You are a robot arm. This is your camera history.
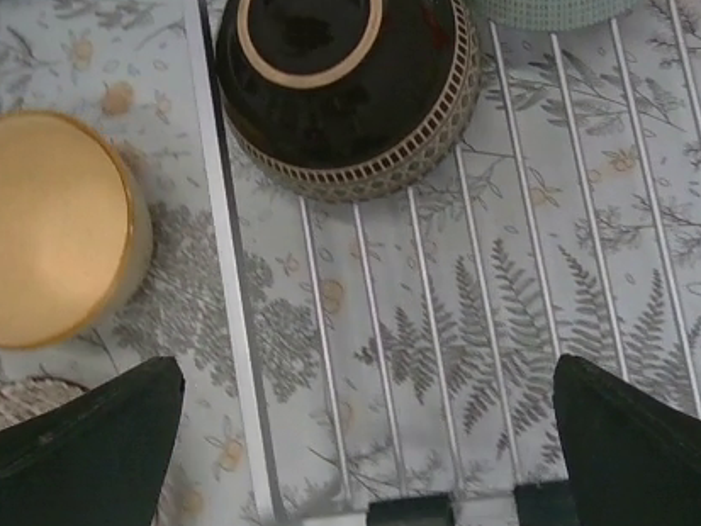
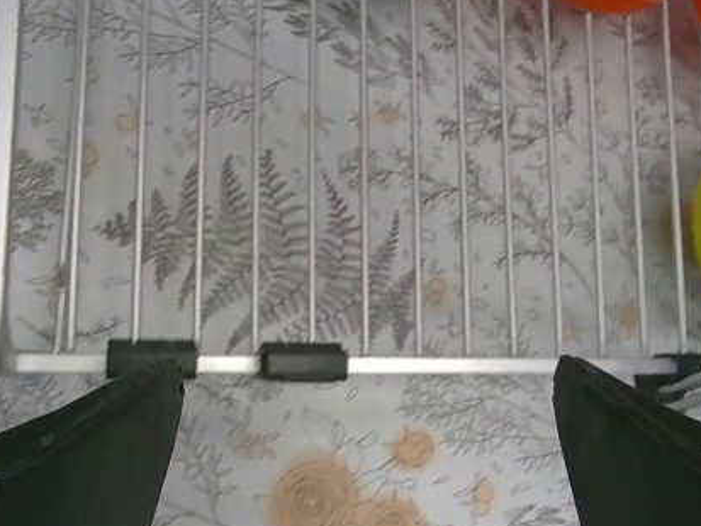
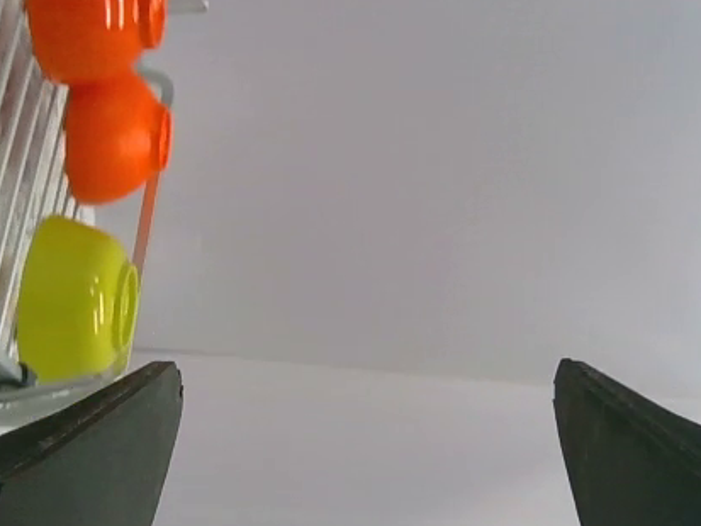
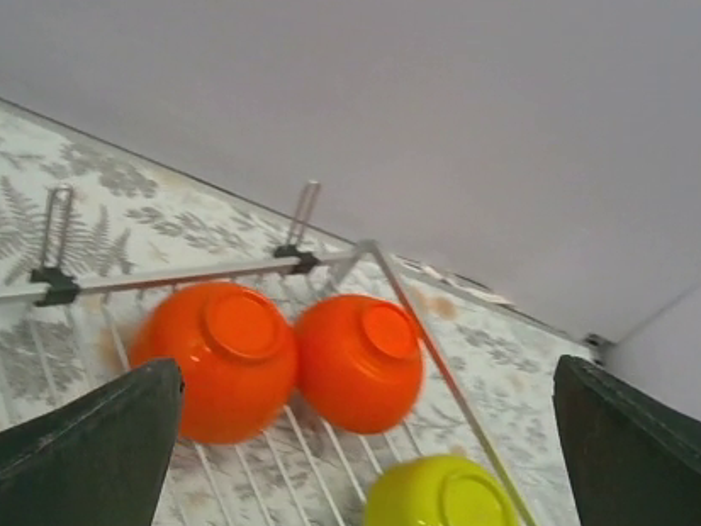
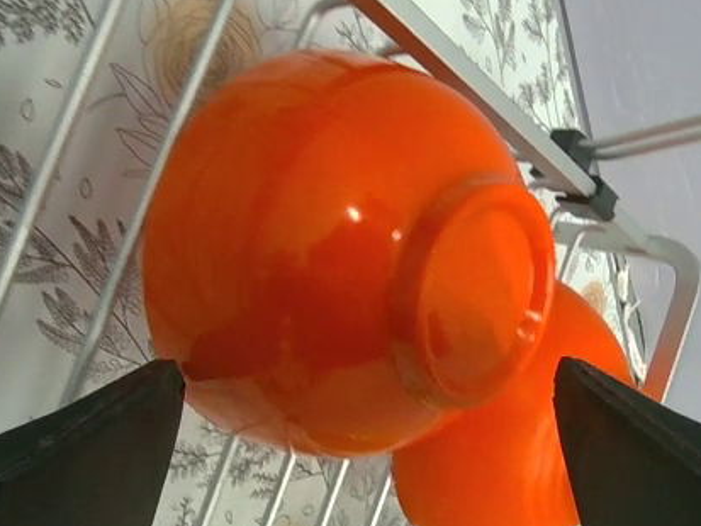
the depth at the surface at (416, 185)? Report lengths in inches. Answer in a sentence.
I'd estimate 5.4 inches.

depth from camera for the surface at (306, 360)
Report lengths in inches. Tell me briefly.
5.4 inches, roughly.

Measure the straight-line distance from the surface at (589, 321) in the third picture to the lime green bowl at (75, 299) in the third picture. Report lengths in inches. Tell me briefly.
Around 27.5 inches, point to point.

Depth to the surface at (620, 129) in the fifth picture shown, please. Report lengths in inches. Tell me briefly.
About 15.2 inches.

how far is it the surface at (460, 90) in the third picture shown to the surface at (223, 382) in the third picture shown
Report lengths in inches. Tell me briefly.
18.2 inches

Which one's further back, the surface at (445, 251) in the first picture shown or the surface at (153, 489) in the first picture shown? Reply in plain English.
The surface at (445, 251) in the first picture shown, by depth.

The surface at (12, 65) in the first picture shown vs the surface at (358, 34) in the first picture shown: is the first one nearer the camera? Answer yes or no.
no

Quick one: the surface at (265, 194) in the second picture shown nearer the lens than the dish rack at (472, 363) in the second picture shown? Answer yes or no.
no

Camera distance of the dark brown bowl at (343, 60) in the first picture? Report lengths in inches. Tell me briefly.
Roughly 9.0 inches from the viewpoint.

